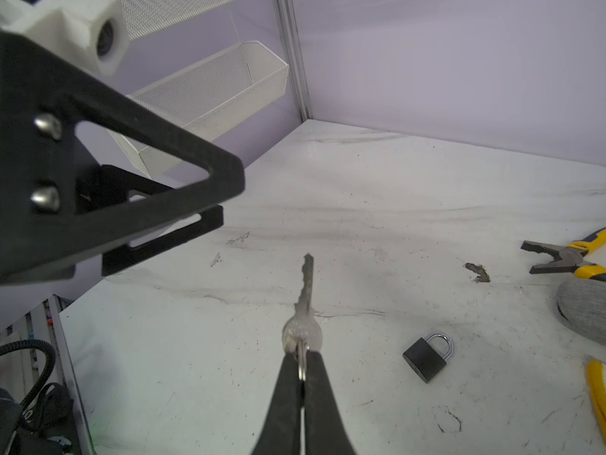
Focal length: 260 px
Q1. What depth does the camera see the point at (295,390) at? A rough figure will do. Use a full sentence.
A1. In this image, the depth of the point at (295,390) is roughly 7 centimeters.

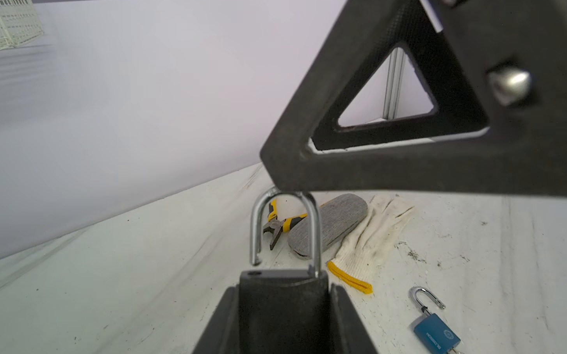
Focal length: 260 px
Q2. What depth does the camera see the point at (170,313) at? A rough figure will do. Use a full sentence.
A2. In this image, the depth of the point at (170,313) is roughly 38 centimeters.

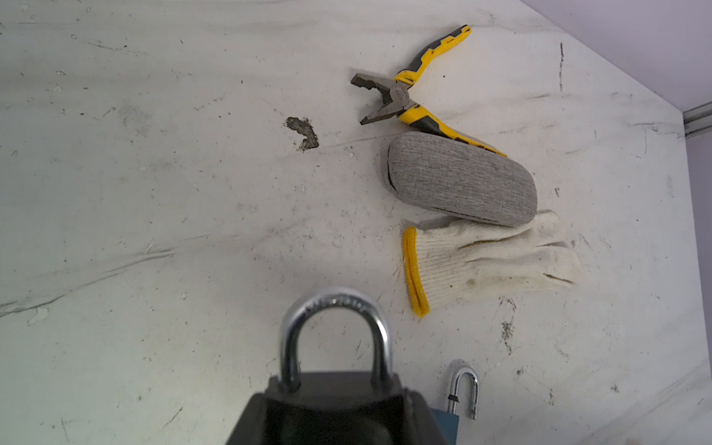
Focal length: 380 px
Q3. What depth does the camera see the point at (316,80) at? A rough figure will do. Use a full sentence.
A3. In this image, the depth of the point at (316,80) is roughly 32 centimeters.

